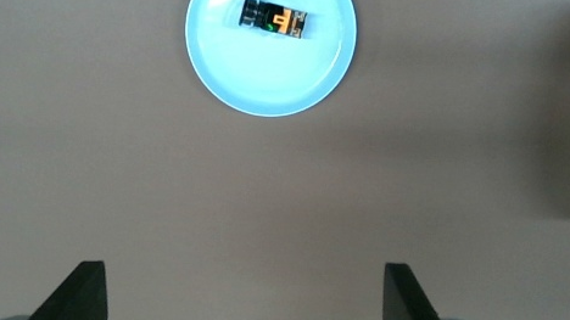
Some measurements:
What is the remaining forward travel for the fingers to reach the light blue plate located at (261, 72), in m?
Roughly 0.377 m
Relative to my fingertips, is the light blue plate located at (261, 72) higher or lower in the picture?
Higher
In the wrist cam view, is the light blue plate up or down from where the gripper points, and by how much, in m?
Up 0.073 m
